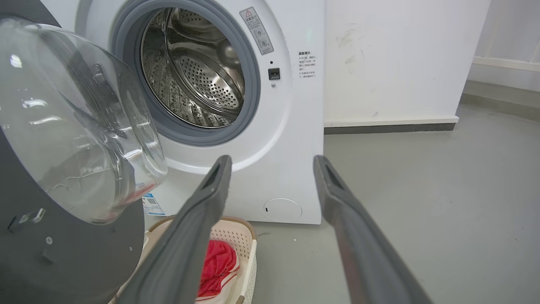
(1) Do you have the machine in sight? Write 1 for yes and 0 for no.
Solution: 1
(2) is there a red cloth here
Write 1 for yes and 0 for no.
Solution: 1
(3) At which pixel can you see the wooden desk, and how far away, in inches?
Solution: no wooden desk in this image
